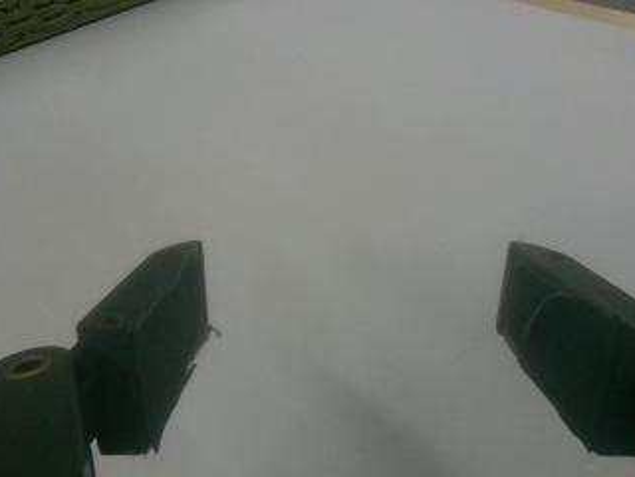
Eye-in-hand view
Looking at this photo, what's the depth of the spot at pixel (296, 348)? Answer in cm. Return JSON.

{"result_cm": 16.1}

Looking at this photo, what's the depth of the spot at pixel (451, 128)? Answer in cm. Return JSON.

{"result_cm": 25.1}

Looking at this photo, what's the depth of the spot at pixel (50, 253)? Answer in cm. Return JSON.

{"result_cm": 19.5}

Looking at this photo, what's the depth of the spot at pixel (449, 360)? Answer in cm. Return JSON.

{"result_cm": 15.6}

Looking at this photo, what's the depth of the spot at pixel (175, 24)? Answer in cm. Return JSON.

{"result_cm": 36.2}

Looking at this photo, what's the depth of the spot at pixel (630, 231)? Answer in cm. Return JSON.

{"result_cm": 19.4}

